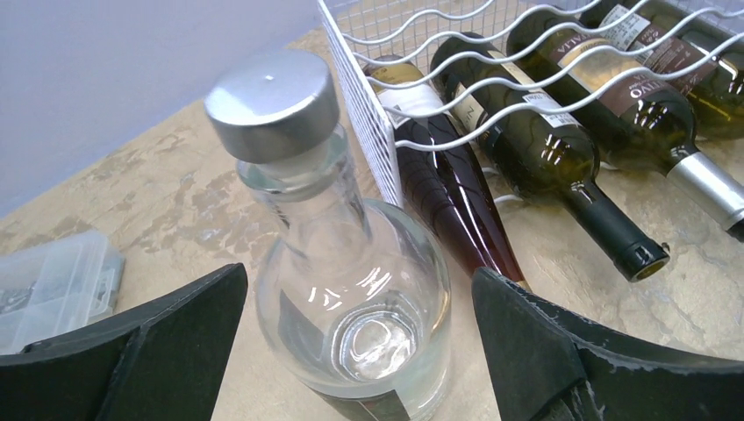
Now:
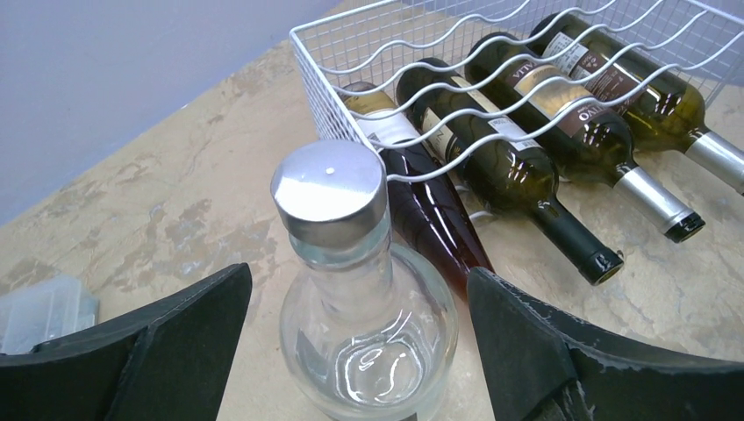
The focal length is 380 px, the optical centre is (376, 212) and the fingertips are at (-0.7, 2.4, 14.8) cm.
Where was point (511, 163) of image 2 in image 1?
[546, 142]
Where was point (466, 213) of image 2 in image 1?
[491, 197]
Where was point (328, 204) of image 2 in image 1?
[256, 110]
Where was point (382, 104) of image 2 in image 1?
[410, 77]
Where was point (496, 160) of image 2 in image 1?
[530, 141]
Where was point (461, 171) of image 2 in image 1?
[490, 151]
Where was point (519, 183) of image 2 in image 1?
[553, 165]
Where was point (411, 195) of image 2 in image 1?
[433, 173]
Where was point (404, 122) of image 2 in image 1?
[431, 96]
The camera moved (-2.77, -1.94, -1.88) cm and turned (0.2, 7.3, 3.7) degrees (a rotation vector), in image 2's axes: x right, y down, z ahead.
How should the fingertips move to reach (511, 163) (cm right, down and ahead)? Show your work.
Match in image 1: (546, 142)
Lens distortion: small
Without the rotation = (546, 142) rotated by (-0.2, -7.3, -3.7) degrees = (486, 138)
Parallax in x = 486 − 511 = -25 px
Pixels from centre = 486 − 376 = 110 px
Depth = (focal length × move right − pixels from centre × move ahead) ÷ parallax = (380 × (-2.77) − 110 × (-1.88)) ÷ (-25) = (-1052.6 − (-206.8)) ÷ (-25) = -845.8 ÷ (-25) = 33.8 cm
Right of the camera = (x − centre x) × depth ÷ focal length = (511 − 376) × 33.8 ÷ 380 = 12.0 cm
Down from the camera = (y − centre y) × depth ÷ focal length = (163 − 212) × 33.8 ÷ 380 = -4.4 cm
Offset = (right, down, depth) − fingertips = (12.0, -4.4, 33.8) − (-0.7, 2.4, 14.8) = (12.7, -6.8, 19.0) cm
Between the fingers? no
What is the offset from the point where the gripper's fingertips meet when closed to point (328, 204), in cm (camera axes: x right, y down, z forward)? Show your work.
Match in image 1: (256, 110)
Lens distortion: small
Without the rotation = (256, 110) rotated by (-0.2, -7.3, -3.7) degrees = (194, 116)
Parallax in x = 194 − 328 = -134 px
Pixels from centre = 194 − 376 = -182 px
Depth = (focal length × move right − pixels from centre × move ahead) ÷ parallax = (380 × (-2.77) − (-182) × (-1.88)) ÷ (-134) = (-1052.6 − 342.16) ÷ (-134) = -1394.76 ÷ (-134) = 10.4 cm
Right of the camera = (x − centre x) × depth ÷ focal length = (328 − 376) × 10.4 ÷ 380 = -1.3 cm
Down from the camera = (y − centre y) × depth ÷ focal length = (204 − 212) × 10.4 ÷ 380 = -0.2 cm
Offset = (right, down, depth) − fingertips = (-1.3, -0.2, 10.4) − (-0.7, 2.4, 14.8) = (-0.6, -2.6, -4.4) cm
Between the fingers? no
